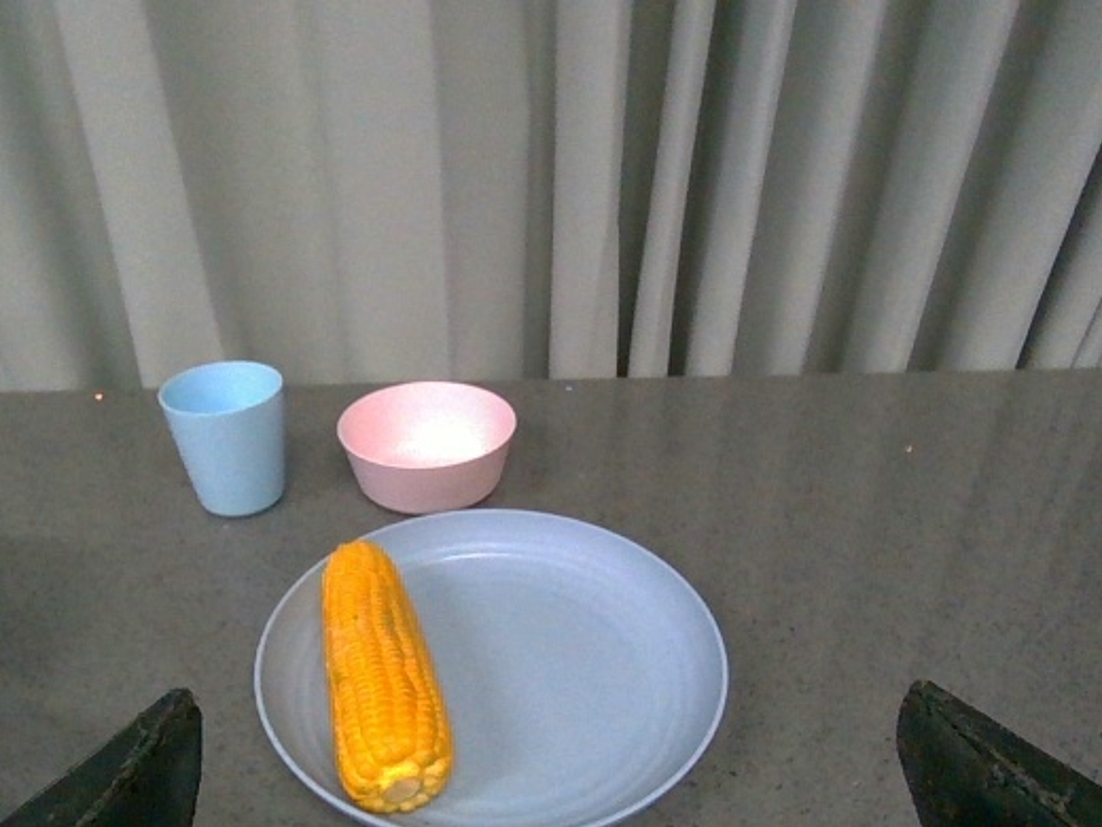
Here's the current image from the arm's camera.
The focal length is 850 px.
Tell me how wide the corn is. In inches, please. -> ~1.9 inches
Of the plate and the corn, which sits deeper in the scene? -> the plate
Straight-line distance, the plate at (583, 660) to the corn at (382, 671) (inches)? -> ~4.5 inches
